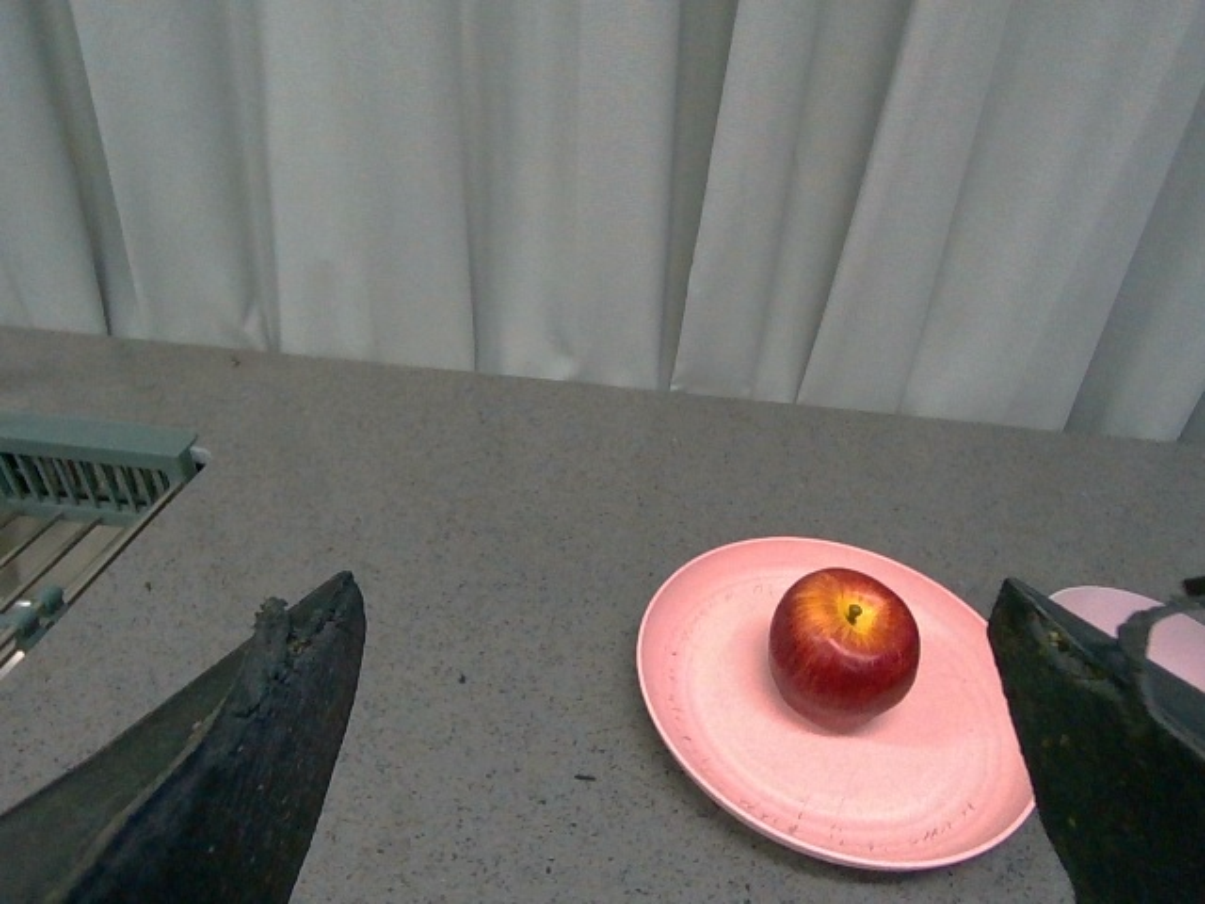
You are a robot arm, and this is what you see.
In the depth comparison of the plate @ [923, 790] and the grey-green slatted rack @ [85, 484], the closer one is the plate.
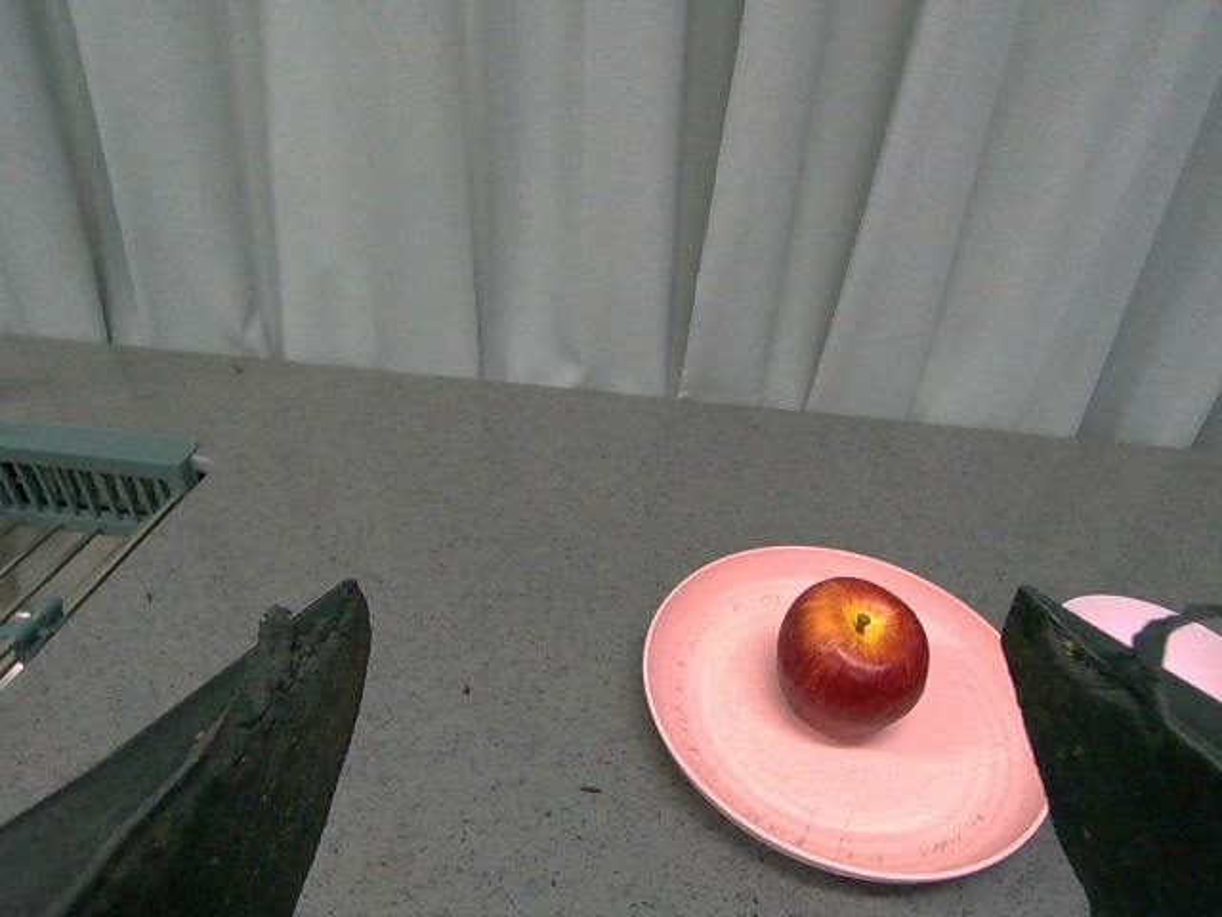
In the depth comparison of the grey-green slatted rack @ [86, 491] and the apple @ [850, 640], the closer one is the apple.
